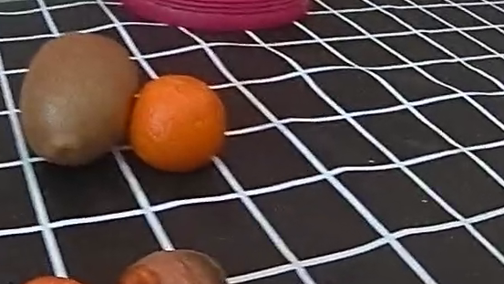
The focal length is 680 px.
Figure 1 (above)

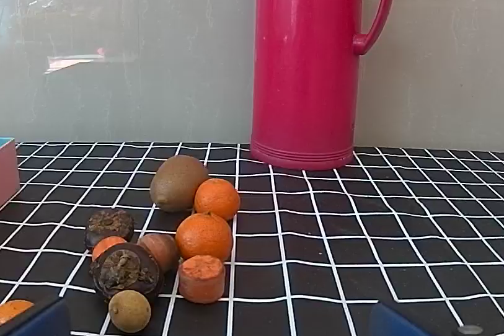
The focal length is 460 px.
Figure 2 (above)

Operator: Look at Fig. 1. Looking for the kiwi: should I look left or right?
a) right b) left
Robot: b
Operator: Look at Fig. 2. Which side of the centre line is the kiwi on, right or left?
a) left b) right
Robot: a
